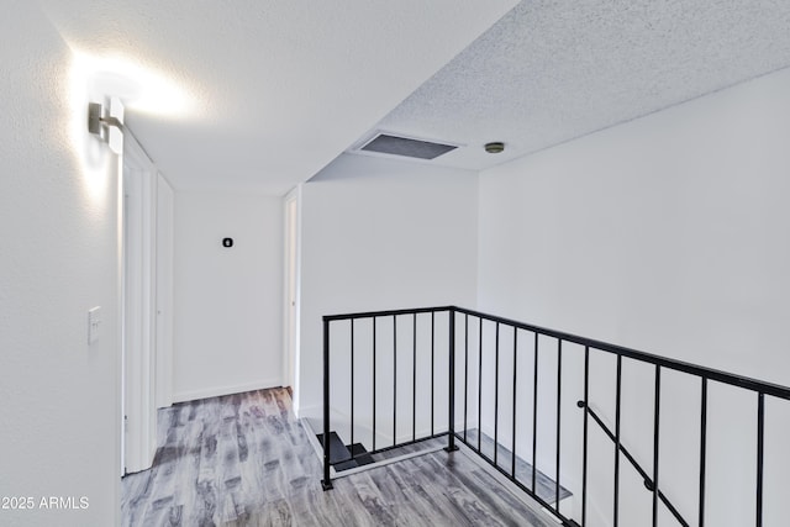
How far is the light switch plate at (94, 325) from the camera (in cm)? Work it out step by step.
Edges: (94, 306), (94, 343)
Physical span ≈ 13.0 cm
Span in the image = 343 - 306 = 37 px
Focal length ≈ 380 px
Distance from the camera = focal length · physical span / span in the image = 380 · 13.0 / 37 = 133.5 cm
